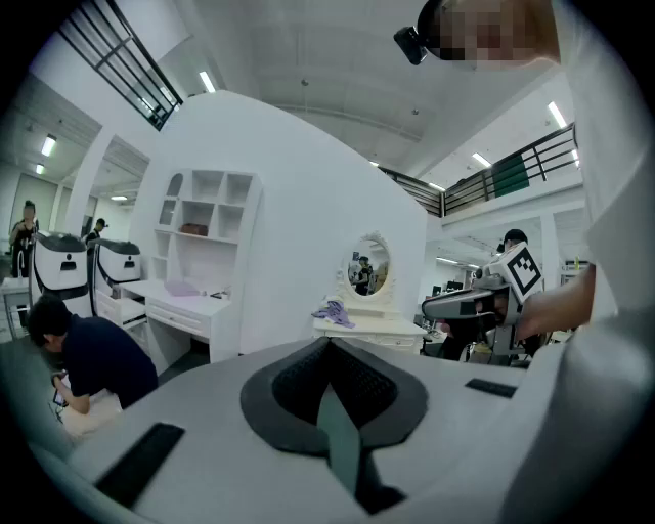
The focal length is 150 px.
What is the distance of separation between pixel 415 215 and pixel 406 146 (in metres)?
4.902

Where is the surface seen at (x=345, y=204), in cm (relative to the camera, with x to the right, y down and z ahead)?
(15.7, -60.2, 155.0)

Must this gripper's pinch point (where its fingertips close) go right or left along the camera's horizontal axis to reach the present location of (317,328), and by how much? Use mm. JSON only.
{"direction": "left", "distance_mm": 98}

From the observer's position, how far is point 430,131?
138.10 inches

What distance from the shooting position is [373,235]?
1.528m

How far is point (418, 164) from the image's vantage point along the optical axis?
4.498m

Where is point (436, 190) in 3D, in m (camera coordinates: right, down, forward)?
(3.107, -2.087, 3.791)

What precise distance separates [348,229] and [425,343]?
4.317ft

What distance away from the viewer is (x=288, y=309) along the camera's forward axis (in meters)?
1.454

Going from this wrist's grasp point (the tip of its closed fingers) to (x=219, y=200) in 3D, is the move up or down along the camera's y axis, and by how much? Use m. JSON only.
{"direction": "up", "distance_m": 0.608}

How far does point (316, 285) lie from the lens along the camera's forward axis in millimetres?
1489

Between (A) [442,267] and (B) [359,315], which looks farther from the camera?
(A) [442,267]

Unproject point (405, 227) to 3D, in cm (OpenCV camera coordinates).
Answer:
(85.1, -38.7, 162.7)

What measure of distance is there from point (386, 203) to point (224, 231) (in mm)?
1729

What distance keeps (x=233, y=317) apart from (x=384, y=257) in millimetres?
1584

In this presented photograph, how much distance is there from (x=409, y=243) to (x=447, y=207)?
10.841 feet

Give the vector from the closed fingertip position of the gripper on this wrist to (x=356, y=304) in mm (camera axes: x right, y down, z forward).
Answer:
(248, 361, 1355)

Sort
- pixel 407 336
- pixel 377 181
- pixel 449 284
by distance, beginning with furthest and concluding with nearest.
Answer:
pixel 449 284, pixel 377 181, pixel 407 336

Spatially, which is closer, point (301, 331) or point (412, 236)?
point (301, 331)

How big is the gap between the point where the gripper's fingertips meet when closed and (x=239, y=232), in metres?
1.350

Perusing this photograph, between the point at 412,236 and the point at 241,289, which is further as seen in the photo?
the point at 412,236

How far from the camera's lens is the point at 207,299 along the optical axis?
1.075 m

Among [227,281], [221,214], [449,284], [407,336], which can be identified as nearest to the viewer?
[407,336]

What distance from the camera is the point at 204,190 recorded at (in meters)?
1.339

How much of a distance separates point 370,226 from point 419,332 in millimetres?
1109

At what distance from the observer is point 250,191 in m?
1.206

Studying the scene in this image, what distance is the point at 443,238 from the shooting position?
371.1 centimetres
